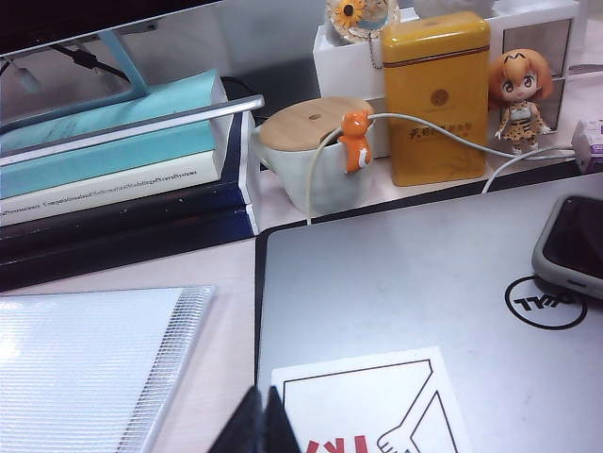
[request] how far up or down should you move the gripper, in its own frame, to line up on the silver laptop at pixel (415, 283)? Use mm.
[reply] Down 88 mm.
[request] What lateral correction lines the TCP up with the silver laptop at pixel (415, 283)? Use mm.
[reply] Right 73 mm.
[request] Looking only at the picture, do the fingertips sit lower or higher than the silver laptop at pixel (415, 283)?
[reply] Lower.
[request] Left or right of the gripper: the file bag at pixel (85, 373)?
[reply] Left.
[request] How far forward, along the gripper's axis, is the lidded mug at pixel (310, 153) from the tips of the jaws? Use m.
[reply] Around 0.264 m.
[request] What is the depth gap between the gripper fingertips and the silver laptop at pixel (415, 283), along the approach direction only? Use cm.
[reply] Around 14.8 cm.
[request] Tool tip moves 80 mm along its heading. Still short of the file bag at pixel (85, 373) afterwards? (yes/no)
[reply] Yes.
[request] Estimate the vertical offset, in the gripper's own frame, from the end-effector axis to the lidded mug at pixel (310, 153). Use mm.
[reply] Down 50 mm.
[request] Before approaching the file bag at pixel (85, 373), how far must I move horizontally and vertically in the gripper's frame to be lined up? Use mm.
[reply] Left 144 mm, down 157 mm.
